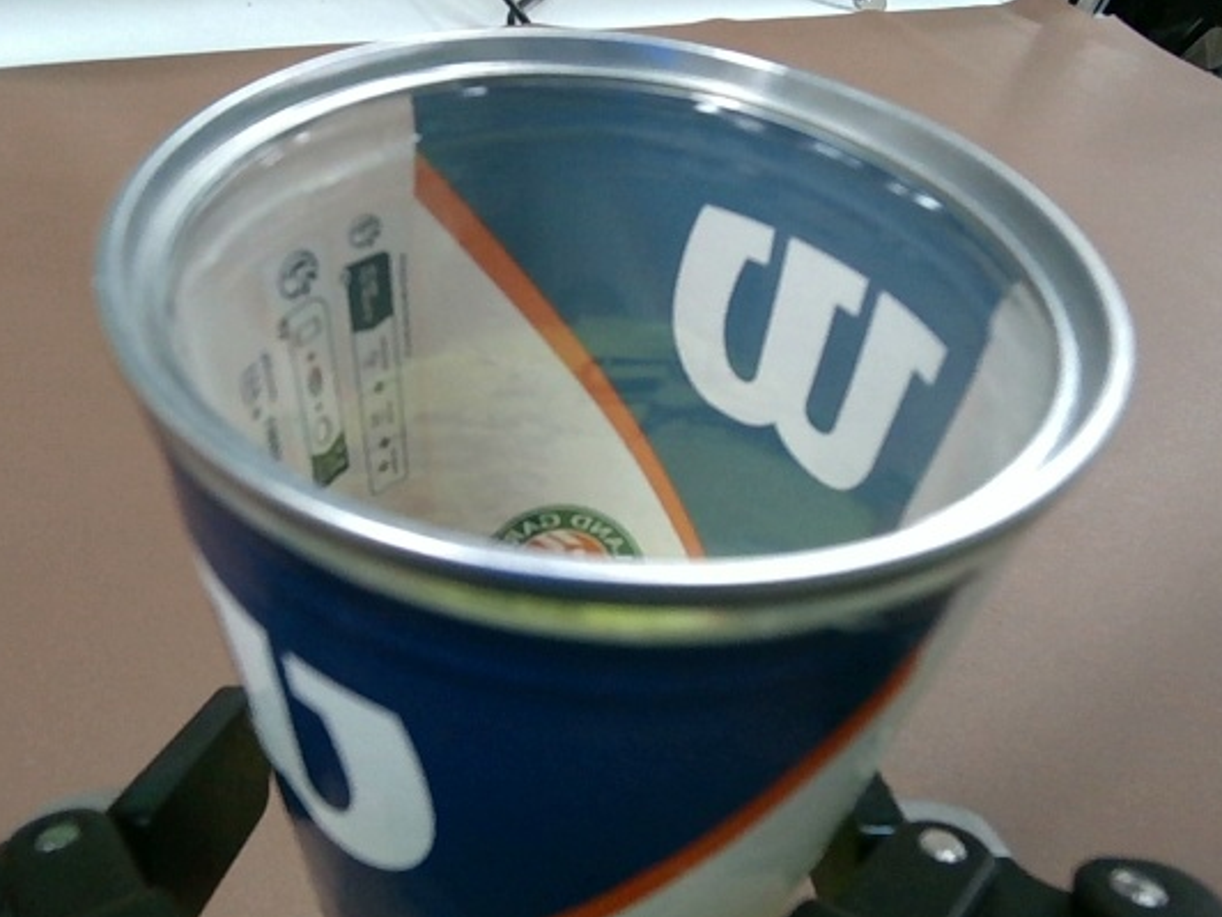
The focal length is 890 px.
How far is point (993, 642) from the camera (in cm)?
31.9
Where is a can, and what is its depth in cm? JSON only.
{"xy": [616, 394], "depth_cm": 15.8}
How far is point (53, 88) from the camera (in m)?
0.450
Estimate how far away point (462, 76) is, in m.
0.133
